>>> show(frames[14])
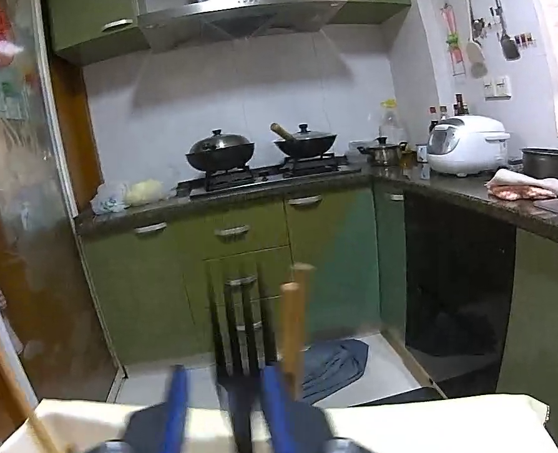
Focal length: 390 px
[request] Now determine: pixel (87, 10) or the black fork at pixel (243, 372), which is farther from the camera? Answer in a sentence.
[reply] Comparing pixel (87, 10) with the black fork at pixel (243, 372), the object at greater depth is pixel (87, 10).
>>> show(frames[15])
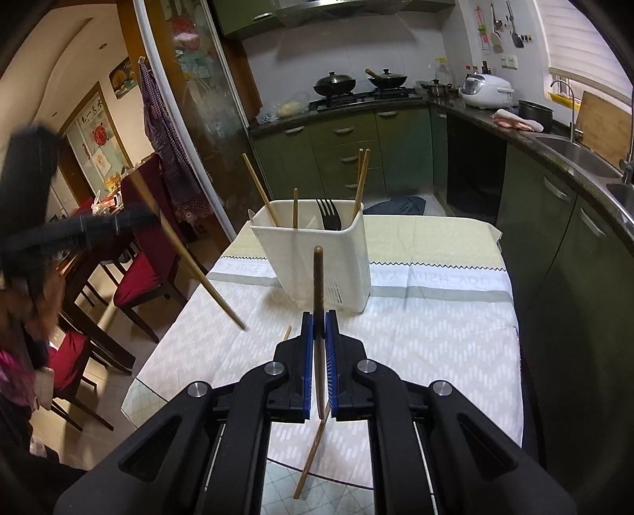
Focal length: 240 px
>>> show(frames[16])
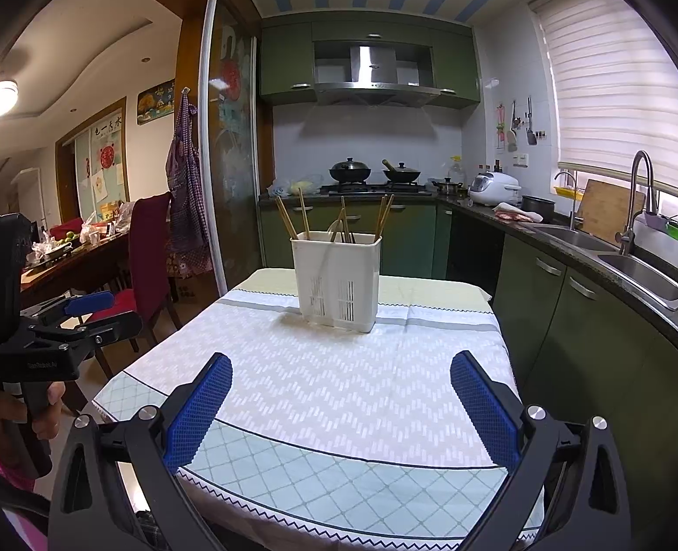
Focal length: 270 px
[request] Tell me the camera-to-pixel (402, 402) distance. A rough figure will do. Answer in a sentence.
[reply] Pixel (402, 402) has a depth from the camera of 0.3 m.
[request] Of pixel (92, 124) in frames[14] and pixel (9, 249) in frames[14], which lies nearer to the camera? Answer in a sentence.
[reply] Between pixel (92, 124) in frames[14] and pixel (9, 249) in frames[14], the lens is nearest to pixel (9, 249) in frames[14].
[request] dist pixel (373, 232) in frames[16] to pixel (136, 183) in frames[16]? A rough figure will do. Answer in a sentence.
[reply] The actual distance between pixel (373, 232) in frames[16] and pixel (136, 183) in frames[16] is close to 2.6 m.
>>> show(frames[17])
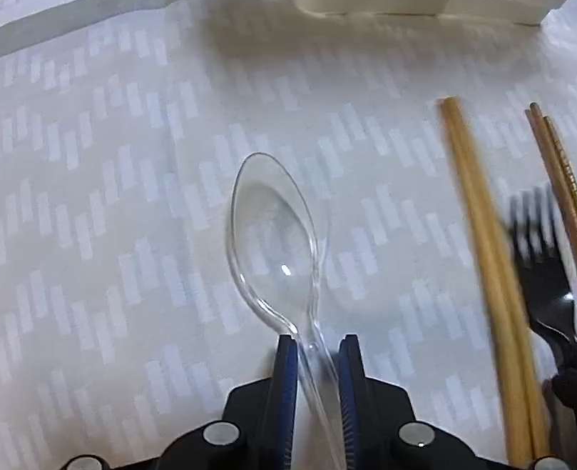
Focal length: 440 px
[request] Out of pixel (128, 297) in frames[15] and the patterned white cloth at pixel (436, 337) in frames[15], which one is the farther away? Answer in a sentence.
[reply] Of pixel (128, 297) in frames[15] and the patterned white cloth at pixel (436, 337) in frames[15], the one with the larger depth is pixel (128, 297) in frames[15].
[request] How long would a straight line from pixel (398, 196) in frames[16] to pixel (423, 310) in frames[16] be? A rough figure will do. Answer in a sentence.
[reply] From pixel (398, 196) in frames[16] to pixel (423, 310) in frames[16] it is 1.5 m.
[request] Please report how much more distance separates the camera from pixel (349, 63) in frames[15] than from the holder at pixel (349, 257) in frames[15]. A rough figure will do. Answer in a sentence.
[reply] How much farther pixel (349, 63) in frames[15] is than the holder at pixel (349, 257) in frames[15] from the camera: 1.3 m.
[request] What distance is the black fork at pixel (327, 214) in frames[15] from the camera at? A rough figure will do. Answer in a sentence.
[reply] The range from the camera to the black fork at pixel (327, 214) in frames[15] is 0.3 m.
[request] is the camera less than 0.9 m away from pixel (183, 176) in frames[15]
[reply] Nope
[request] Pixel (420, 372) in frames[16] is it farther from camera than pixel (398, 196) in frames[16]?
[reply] Nope
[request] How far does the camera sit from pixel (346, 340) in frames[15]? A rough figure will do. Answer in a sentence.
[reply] The depth of pixel (346, 340) in frames[15] is 0.1 m.
